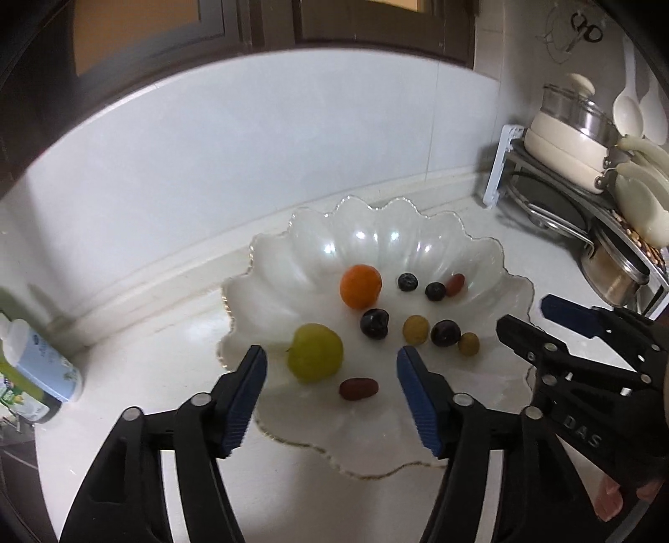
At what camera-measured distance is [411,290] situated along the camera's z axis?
0.273 m

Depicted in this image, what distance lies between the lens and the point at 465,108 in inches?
11.85

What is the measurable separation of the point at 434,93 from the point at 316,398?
396mm

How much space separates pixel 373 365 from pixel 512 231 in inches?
14.00

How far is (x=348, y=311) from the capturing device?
10.41 inches

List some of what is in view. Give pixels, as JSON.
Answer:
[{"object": "bottle", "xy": [39, 368]}]

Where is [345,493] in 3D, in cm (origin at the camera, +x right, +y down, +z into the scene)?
(1.2, 16.7, 15.3)

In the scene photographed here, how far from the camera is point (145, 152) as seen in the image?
0.171 metres

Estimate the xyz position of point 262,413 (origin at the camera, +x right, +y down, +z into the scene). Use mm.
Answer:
(-44, 83, 145)

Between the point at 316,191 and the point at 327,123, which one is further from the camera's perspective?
the point at 316,191

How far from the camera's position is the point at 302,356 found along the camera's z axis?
188 mm

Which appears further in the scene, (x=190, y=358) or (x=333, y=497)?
(x=190, y=358)

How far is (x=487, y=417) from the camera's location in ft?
0.205

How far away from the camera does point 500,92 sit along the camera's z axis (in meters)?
0.298

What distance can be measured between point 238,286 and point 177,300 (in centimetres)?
13.4

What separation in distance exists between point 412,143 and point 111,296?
1.497ft

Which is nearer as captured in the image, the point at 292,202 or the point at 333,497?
the point at 333,497

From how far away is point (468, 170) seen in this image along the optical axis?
1.333 ft
